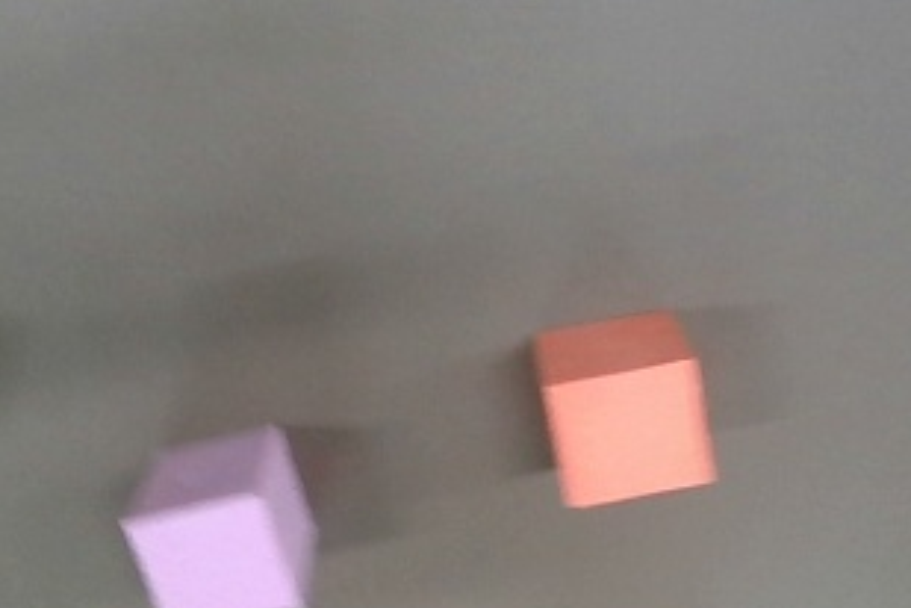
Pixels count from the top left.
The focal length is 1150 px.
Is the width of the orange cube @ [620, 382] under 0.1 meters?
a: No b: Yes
b
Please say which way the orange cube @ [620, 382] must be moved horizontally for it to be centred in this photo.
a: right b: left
b
